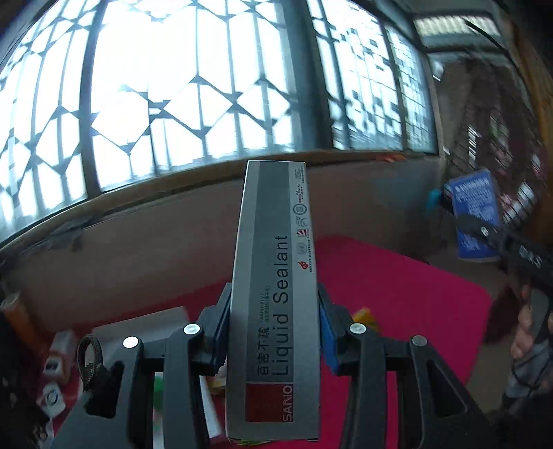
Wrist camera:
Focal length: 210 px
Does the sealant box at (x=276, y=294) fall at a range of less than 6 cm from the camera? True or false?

false

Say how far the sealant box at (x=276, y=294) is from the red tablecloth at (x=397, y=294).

approx 42.9 cm

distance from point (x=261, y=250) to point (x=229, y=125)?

Roughly 75.0 cm.

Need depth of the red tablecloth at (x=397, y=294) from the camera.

Close to 40.9 cm.

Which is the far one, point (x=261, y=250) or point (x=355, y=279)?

Point (x=355, y=279) is more distant.

